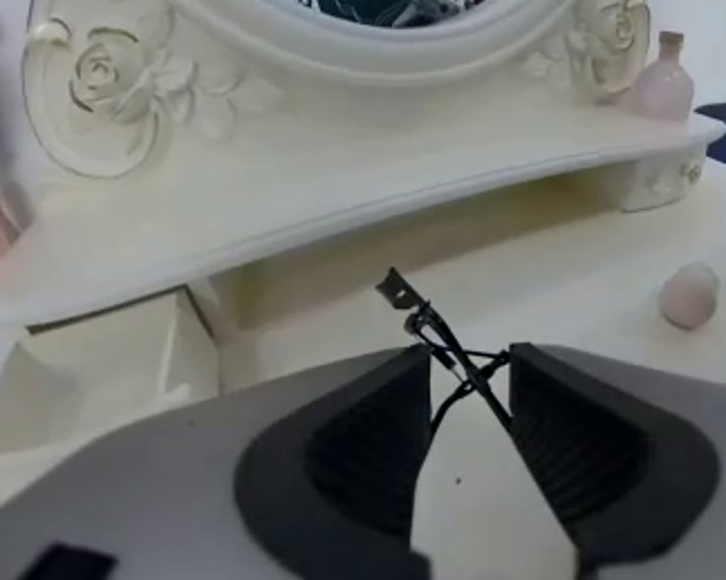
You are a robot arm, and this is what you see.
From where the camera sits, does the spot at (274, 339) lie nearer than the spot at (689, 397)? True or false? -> False
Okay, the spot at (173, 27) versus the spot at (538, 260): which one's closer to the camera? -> The spot at (173, 27)
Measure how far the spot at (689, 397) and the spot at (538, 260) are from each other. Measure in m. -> About 0.236 metres
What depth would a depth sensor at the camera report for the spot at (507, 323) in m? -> About 0.235 metres
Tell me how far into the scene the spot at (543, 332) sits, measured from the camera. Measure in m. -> About 0.222 metres
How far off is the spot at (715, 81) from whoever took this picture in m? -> About 0.341 metres
